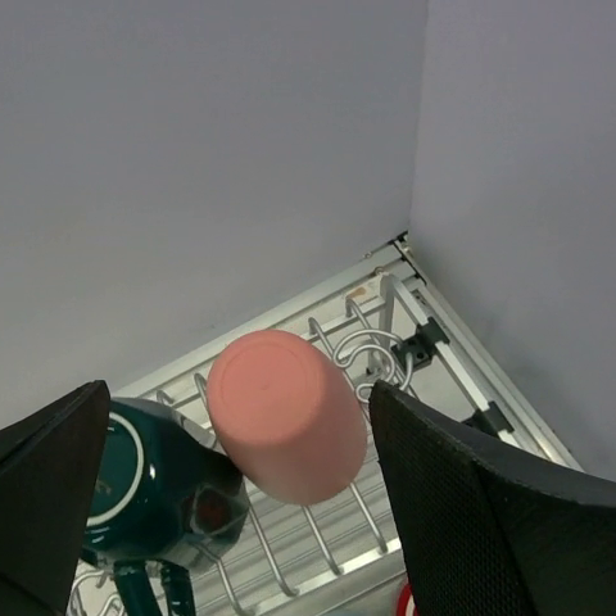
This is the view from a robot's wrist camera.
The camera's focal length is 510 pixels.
Which direction, left or right as seen in the image, should the green cup at (171, 506) be nudged to get it farther from the pink cup at (285, 410)?
Left.
To widen the gap between the pink cup at (285, 410) and the green cup at (171, 506) by moving only the green cup at (171, 506), should it be shoved right or left in the image?
Left.
With a gradient filter shading the upper part of the frame, which of the green cup at (171, 506) or the pink cup at (285, 410) receives heavier shading?
The pink cup.
Taking image rows numbered from the top, is the row of the green cup at (171, 506) minus the row of the pink cup at (285, 410) negative or positive?
Positive.
